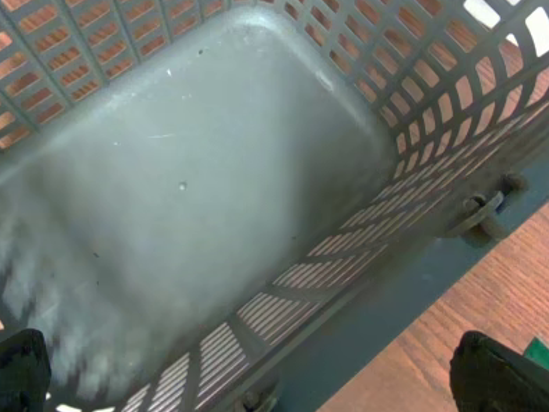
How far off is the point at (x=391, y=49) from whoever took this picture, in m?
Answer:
approximately 0.352 metres
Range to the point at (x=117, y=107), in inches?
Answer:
approximately 15.9 inches
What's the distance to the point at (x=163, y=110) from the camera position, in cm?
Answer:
approximately 40.8 centimetres
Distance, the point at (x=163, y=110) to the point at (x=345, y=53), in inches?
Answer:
approximately 6.7 inches
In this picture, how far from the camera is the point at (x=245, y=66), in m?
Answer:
approximately 0.425 metres
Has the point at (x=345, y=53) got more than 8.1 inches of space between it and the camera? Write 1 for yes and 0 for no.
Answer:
1
